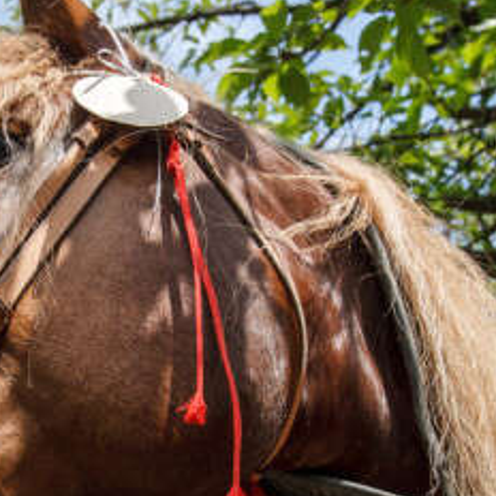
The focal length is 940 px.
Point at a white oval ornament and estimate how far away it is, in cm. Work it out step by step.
Pixel: (129, 101)
Endpoints: (73, 90), (187, 110)
Span in the image = √((187 - 73)² + (110 - 90)²) = 116 px
Physical span ≈ 9.1 cm
Depth = focal length × physical span / span in the image = 940 × 9.1 / 116 = 73.7 cm
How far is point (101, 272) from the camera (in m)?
0.688
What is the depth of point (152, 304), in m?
0.692
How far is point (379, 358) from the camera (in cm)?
83.9
